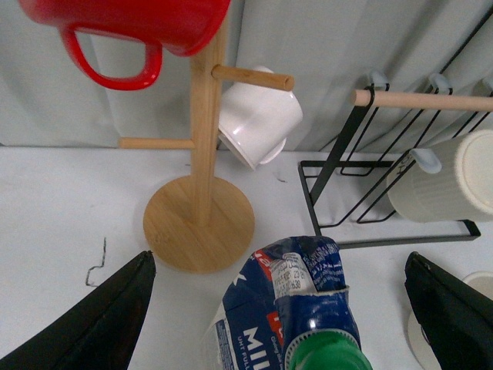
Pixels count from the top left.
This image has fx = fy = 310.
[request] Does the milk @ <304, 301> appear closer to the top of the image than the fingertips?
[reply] no
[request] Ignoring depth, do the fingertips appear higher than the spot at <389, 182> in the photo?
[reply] no
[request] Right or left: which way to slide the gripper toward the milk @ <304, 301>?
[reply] right
